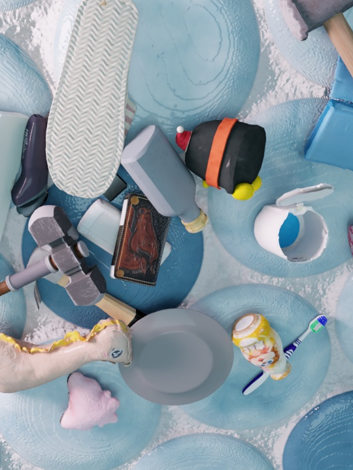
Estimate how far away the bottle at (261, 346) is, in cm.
92.2
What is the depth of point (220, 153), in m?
0.755
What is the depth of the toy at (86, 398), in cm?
96.4
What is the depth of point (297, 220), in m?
0.762
